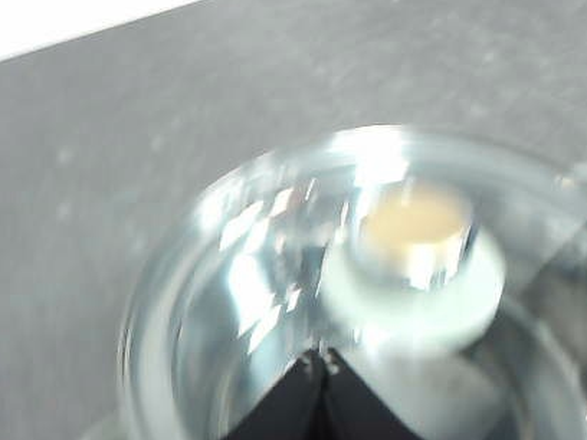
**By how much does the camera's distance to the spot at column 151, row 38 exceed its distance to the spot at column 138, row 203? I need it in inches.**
Approximately 7.3 in.

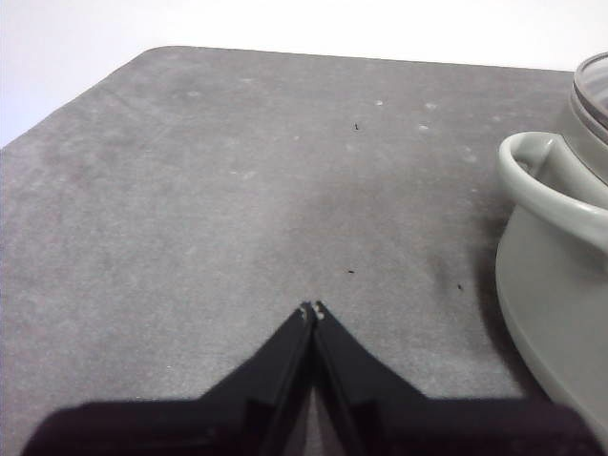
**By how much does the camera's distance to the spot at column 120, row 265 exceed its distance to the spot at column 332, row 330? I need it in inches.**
Approximately 7.3 in.

